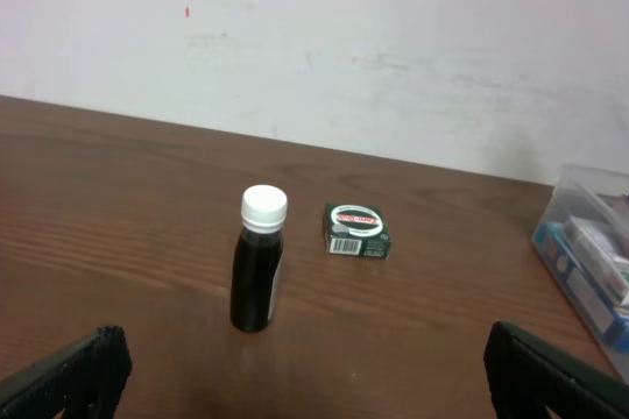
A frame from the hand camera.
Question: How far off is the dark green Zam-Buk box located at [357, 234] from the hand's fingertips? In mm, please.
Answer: 292

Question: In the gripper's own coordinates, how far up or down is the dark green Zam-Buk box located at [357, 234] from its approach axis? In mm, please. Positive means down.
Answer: 117

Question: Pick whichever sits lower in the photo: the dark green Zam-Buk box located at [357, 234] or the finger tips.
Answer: the finger tips

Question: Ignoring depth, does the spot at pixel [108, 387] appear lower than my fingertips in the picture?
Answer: yes

